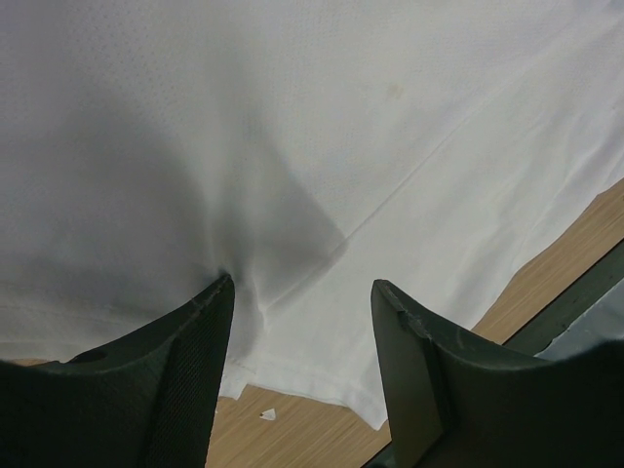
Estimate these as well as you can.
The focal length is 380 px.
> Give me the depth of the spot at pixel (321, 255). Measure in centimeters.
16.9 cm.
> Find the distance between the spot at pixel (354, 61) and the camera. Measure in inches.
4.8 in.
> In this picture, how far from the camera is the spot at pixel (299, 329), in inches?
7.6 in.
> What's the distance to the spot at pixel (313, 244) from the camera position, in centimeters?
16.2 cm.
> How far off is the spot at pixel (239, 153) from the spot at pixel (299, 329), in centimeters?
10.4 cm.
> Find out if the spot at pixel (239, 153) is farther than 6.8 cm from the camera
Yes.
